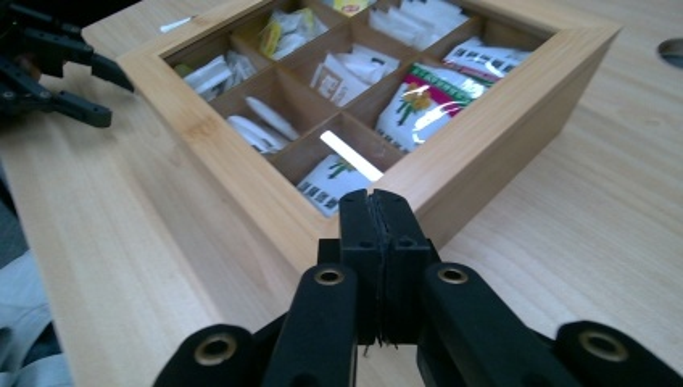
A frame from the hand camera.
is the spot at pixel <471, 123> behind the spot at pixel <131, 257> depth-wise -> no
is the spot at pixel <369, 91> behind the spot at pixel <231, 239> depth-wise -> no
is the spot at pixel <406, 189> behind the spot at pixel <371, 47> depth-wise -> no
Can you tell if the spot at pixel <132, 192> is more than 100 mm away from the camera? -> yes
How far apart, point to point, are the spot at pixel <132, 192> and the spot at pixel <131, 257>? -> ~61 mm
